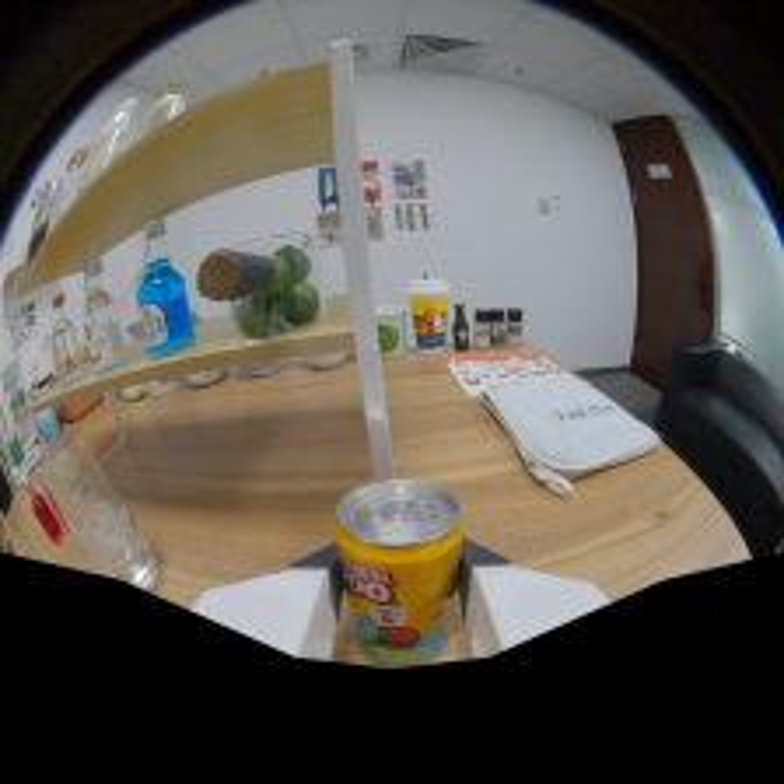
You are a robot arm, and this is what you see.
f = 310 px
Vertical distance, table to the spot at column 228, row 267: 19.9 cm
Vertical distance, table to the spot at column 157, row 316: 18.7 cm
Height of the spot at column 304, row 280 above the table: 18.8 cm
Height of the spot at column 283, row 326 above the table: 16.5 cm
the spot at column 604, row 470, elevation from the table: 0.0 cm
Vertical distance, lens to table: 19.1 cm
